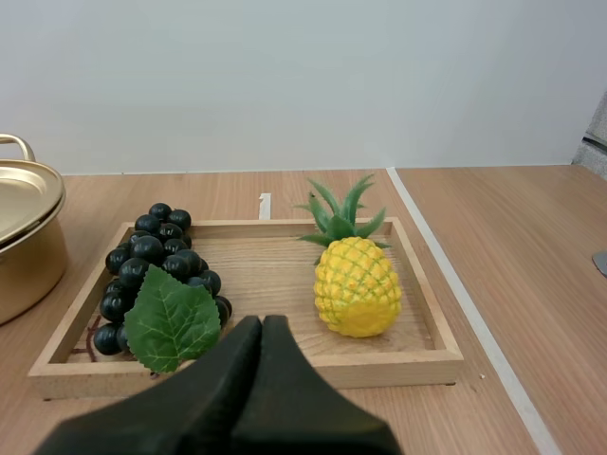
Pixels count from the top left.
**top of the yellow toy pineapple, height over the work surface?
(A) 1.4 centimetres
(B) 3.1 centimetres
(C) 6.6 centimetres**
C

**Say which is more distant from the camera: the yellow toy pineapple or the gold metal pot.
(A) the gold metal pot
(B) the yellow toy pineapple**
A

